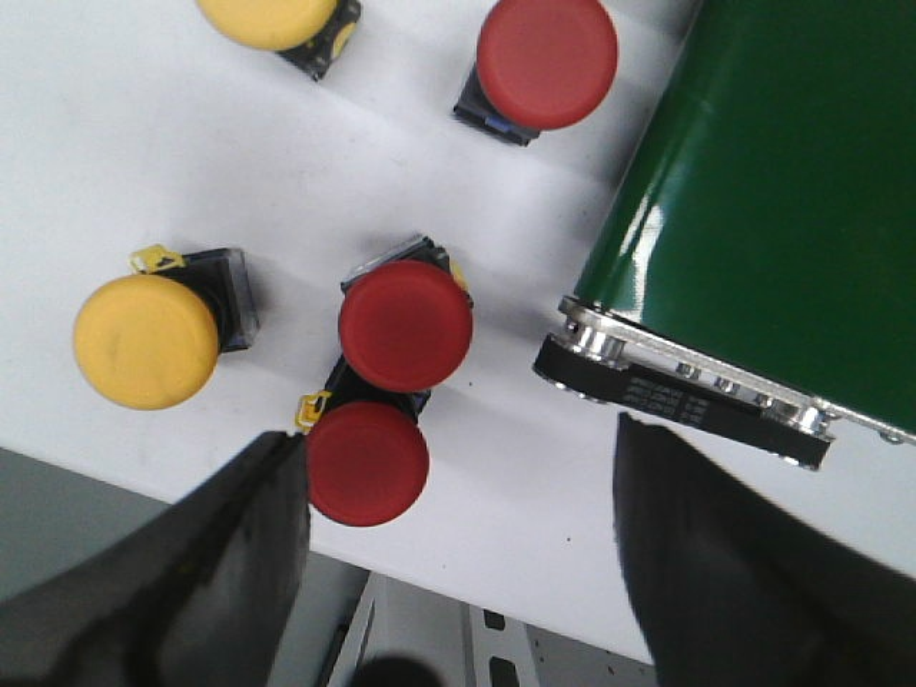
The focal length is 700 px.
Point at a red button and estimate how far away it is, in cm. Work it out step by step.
Pixel: (546, 50)
Endpoints: (477, 65), (616, 65)
Size in pixels = 616 - 477 = 139 px
True size: about 3.8 cm
Distance from the camera = focal length * true size / size in pixels = 700 * 3.8 / 139 = 19.1 cm
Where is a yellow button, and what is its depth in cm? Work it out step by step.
Pixel: (145, 332)
Endpoints: (73, 342), (218, 342)
Size in pixels = 218 - 73 = 145 px
True size: about 3.8 cm
Distance from the camera = focal length * true size / size in pixels = 700 * 3.8 / 145 = 18.3 cm
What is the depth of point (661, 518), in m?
0.10
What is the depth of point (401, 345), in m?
0.20
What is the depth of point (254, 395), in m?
0.28
